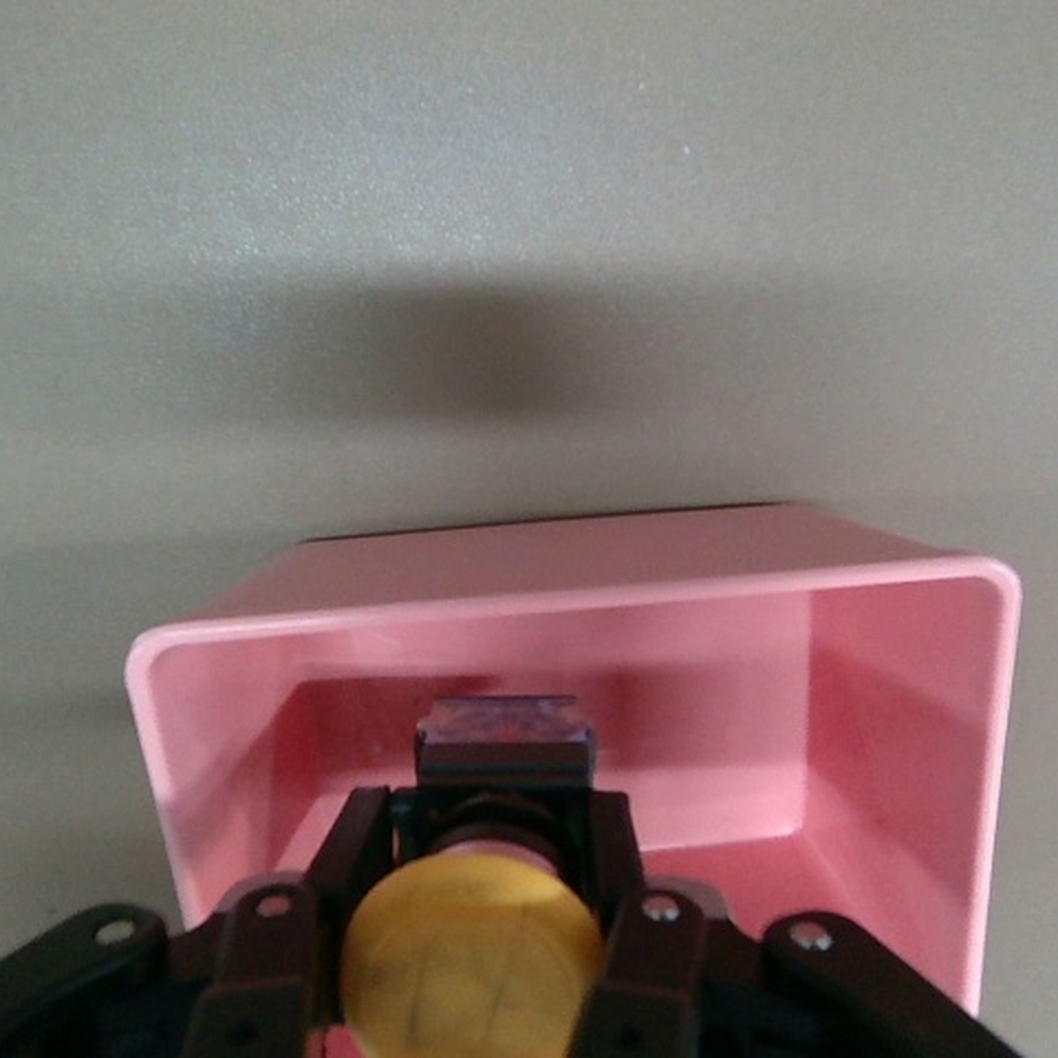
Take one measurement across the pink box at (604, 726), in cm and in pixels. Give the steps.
Actual span ≈ 14.9 cm
Edges: (128, 674), (1000, 770)
Apparent span = √((1000 - 128)² + (770 - 674)²) = 877 px
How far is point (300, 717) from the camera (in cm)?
20.5
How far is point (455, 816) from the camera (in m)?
0.141
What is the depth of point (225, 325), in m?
0.189
